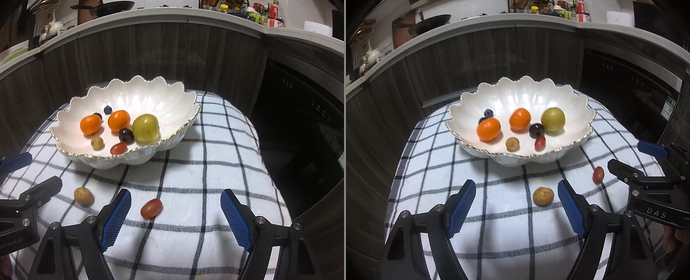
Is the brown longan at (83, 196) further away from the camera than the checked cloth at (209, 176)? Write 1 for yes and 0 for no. 0
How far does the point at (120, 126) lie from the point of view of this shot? 251 millimetres
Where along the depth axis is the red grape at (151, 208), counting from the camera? 150 millimetres
